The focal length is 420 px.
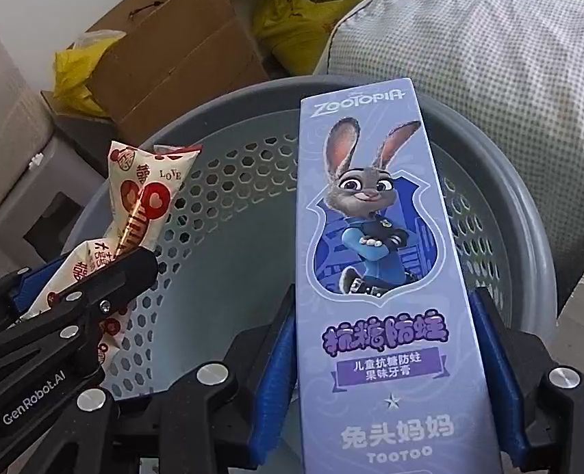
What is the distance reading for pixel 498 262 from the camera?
17.4cm

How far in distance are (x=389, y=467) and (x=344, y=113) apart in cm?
11.2

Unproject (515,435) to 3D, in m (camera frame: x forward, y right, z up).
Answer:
(0.064, 0.039, -0.039)

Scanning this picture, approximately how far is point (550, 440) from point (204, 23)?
0.986m

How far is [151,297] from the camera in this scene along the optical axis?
29.4cm

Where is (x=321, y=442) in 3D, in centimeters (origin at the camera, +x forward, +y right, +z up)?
(8.6, 0.4, -4.6)

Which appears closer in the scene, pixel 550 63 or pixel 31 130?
pixel 550 63

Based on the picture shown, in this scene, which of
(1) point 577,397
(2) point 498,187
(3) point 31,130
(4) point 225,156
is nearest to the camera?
(1) point 577,397

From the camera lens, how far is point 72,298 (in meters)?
0.140

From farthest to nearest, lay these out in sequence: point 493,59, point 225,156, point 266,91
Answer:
point 493,59 → point 225,156 → point 266,91

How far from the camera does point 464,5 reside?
40.4 cm

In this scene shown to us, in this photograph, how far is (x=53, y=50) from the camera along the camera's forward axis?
935mm

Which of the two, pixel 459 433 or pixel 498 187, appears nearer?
pixel 459 433

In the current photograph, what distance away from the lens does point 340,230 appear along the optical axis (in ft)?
0.380

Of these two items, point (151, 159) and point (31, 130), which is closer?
point (151, 159)

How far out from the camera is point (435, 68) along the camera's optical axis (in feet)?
1.245

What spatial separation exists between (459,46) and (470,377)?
38.6cm

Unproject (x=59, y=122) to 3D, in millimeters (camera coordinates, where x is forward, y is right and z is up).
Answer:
(843, -552, 239)

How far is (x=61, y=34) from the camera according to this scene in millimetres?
927

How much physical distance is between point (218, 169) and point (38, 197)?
713 millimetres

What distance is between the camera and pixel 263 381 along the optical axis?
3.32 inches
